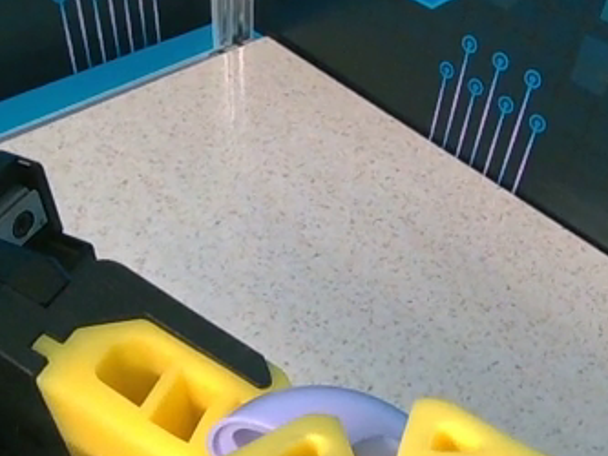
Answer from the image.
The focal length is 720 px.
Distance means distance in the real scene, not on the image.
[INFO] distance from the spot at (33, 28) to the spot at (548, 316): 0.590 m.
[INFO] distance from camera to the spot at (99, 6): 0.796 m.
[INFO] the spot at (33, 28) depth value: 0.760 m.
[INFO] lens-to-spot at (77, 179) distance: 0.689 m.
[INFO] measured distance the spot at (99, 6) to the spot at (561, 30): 0.498 m.
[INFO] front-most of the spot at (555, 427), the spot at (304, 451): The spot at (304, 451).
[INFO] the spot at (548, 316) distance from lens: 0.597 m.
